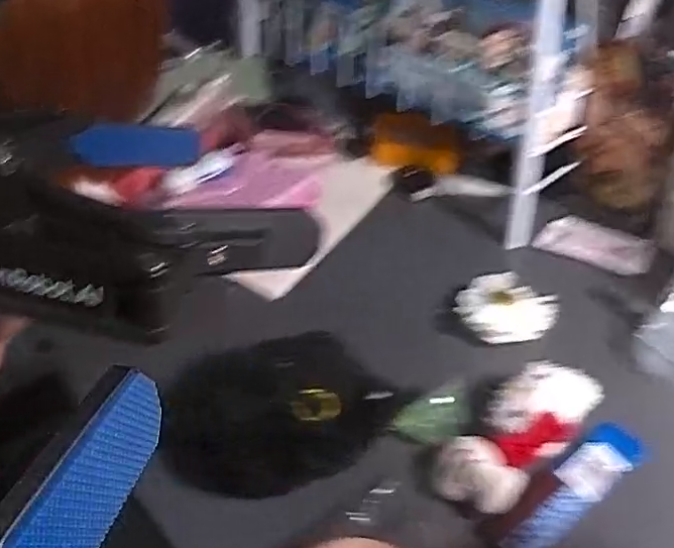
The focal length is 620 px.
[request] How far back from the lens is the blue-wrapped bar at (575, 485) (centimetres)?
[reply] 29.0 cm or so.
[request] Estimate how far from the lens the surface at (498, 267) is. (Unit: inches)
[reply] The surface at (498, 267) sits about 17.9 in away.
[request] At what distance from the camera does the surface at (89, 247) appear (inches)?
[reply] 5.5 in or so.
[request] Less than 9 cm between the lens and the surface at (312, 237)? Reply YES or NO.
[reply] NO
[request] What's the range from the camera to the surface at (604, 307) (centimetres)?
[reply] About 41.3 cm from the camera.
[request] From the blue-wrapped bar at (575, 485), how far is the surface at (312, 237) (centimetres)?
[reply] The distance is about 20.1 cm.
